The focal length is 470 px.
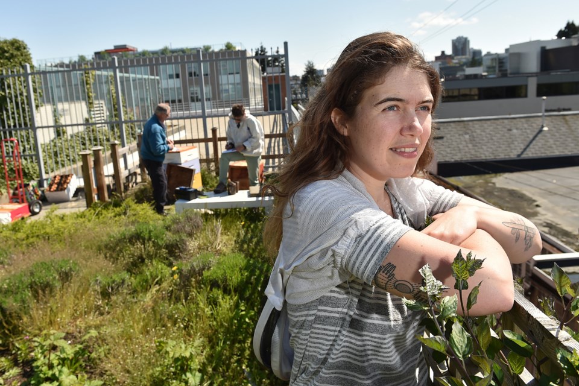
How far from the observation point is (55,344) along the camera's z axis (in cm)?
329

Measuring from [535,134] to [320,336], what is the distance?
32400mm

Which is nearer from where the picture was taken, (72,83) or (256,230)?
(256,230)

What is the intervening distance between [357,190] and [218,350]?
2.21 m

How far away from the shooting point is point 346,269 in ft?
4.03

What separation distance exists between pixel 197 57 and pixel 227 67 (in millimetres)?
776

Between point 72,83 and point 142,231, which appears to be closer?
point 142,231

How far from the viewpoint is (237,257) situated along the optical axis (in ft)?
14.7

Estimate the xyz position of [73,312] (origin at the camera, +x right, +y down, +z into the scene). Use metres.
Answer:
(-1.79, 0.99, 3.91)

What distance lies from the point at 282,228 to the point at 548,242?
5.87m

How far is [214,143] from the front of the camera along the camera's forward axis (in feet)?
35.0

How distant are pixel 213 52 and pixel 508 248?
1281 centimetres

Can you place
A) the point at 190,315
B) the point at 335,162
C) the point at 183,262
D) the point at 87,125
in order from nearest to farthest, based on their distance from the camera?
the point at 335,162 → the point at 190,315 → the point at 183,262 → the point at 87,125

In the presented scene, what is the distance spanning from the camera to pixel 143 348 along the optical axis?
319 centimetres

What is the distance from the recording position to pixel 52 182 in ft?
33.9

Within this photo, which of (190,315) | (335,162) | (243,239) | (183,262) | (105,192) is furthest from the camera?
(105,192)

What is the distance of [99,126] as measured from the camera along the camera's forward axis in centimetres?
1491

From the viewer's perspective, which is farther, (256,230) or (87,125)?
(87,125)

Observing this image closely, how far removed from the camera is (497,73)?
242 feet

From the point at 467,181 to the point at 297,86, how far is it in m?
15.9

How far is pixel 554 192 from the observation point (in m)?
21.3

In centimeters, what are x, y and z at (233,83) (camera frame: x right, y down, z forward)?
(-141, -277, 1191)

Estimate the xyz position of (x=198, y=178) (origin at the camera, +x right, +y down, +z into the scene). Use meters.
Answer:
(-1.86, -0.29, 9.58)
